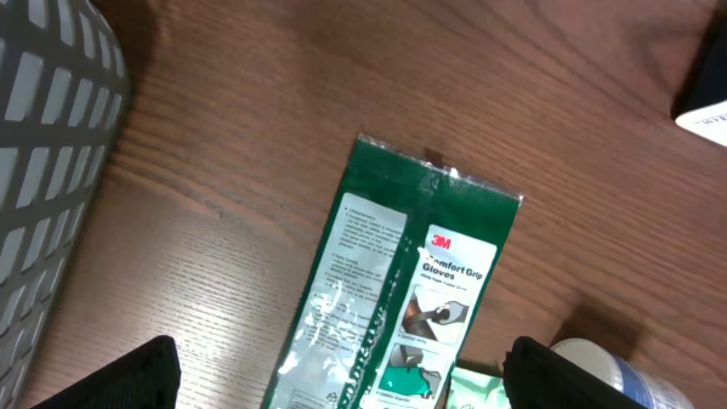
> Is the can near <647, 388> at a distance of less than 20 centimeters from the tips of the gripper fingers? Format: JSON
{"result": false}
